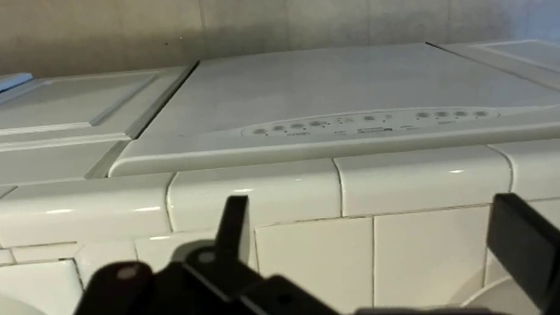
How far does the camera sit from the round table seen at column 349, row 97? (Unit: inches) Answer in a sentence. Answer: I don't see the round table anywhere in the frame.
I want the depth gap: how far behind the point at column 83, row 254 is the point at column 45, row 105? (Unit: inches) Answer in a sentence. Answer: Relative to the camera, the point at column 45, row 105 is deeper than the point at column 83, row 254 by 14.9 inches.
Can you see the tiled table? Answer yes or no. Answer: Yes.
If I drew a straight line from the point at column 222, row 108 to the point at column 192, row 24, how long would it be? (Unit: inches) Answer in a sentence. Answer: The direct distance between the point at column 222, row 108 and the point at column 192, row 24 works out to 22.8 inches.
